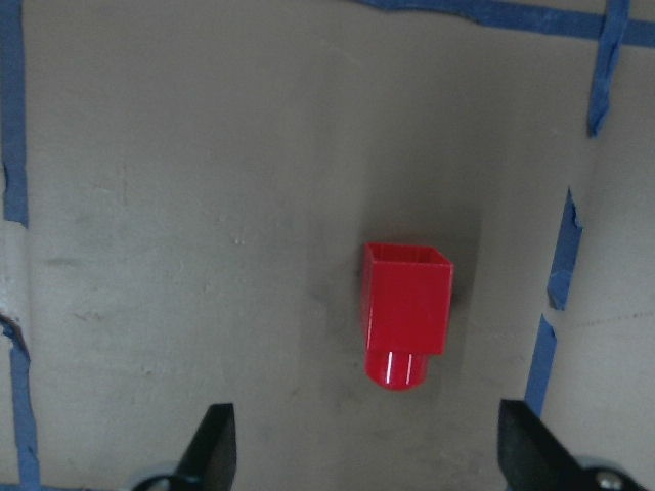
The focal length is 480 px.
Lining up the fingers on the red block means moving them 2 centimetres right and 4 centimetres up.
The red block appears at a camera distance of 18 centimetres.
